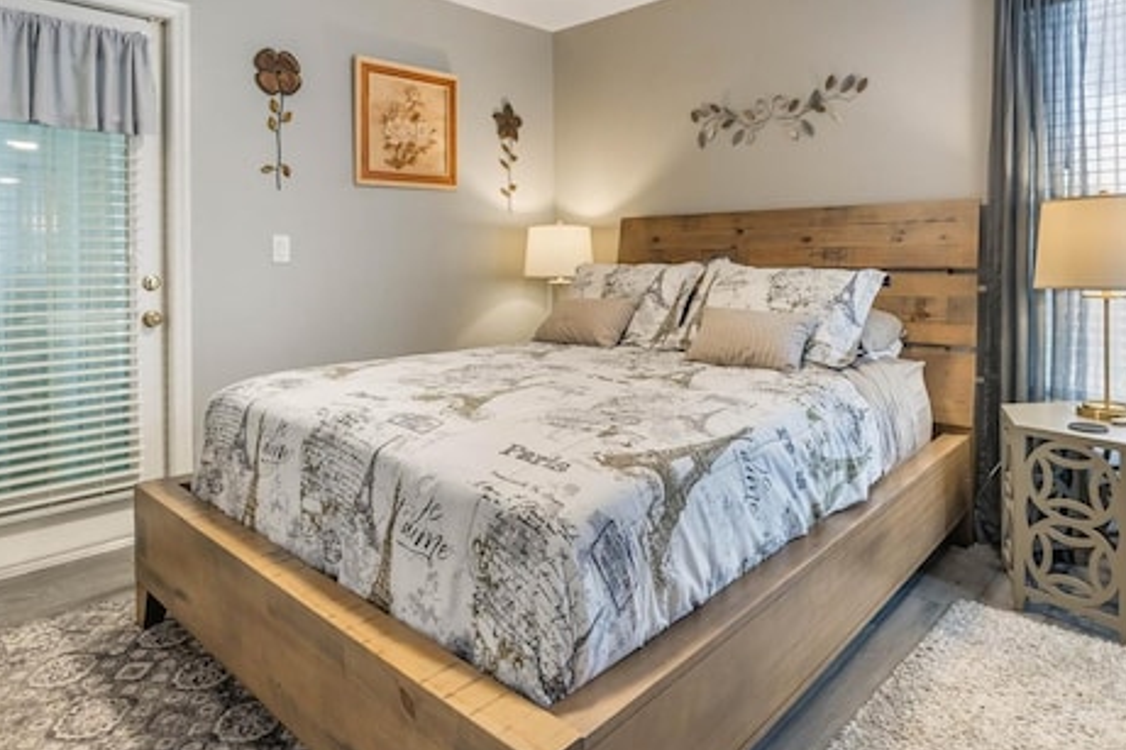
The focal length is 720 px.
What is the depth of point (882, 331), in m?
2.79
